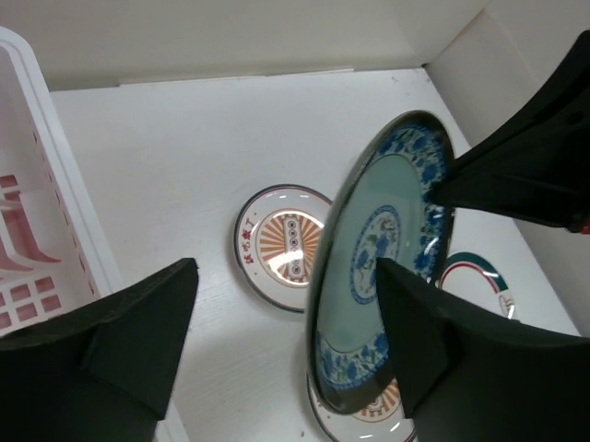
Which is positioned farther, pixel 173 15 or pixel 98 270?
pixel 173 15

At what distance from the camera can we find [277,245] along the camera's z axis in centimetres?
47.7

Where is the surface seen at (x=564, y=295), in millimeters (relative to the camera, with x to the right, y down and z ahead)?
(524, 135, 700)

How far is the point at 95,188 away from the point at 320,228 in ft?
0.945

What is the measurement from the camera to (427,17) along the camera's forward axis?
25.25 inches

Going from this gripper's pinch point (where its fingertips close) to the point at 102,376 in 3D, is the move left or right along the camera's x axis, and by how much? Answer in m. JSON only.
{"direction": "left", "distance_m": 0.037}

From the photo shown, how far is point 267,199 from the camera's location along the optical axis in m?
0.495

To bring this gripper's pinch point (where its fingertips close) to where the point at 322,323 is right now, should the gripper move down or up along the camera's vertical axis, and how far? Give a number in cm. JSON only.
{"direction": "down", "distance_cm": 2.6}

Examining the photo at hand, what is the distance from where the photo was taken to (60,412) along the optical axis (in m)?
0.066

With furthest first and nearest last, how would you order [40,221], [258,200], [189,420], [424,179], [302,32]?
[302,32], [258,200], [189,420], [40,221], [424,179]

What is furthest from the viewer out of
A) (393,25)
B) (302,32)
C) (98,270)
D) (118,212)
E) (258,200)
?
(393,25)

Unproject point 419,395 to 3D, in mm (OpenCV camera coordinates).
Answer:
(32, 45, 94)

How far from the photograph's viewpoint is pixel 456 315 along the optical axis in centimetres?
8.4

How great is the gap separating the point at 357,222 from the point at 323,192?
0.387 m

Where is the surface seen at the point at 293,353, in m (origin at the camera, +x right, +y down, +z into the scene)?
(-0.005, 0.154, 0.435)

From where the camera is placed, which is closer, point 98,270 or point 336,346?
point 336,346

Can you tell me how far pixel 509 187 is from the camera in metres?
0.211

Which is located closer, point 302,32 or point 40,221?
point 40,221

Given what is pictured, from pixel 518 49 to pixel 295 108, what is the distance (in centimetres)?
45.0

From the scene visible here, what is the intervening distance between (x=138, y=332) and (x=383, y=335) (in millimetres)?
148

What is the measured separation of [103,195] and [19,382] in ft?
1.336

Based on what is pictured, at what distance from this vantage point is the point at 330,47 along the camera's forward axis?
0.605 meters

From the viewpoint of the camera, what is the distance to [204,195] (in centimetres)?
46.5

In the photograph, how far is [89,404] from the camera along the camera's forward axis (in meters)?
0.073

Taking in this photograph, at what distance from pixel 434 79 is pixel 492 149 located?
27.53 inches

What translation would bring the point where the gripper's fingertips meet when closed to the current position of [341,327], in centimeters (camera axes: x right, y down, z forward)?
(2.7, 3.2, 2.4)

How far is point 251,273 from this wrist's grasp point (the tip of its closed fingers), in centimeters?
30.3
